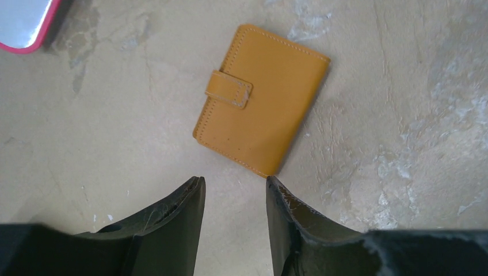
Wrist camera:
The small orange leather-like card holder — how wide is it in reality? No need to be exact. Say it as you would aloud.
eight centimetres

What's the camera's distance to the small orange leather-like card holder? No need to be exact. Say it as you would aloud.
nineteen centimetres

